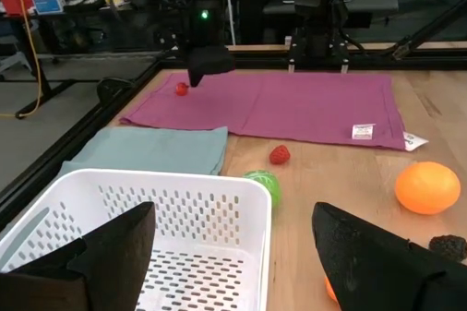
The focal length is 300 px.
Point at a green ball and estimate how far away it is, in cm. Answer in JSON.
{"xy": [266, 175], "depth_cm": 32.3}
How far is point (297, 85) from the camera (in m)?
0.577
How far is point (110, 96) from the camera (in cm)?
61.3
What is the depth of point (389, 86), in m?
0.537
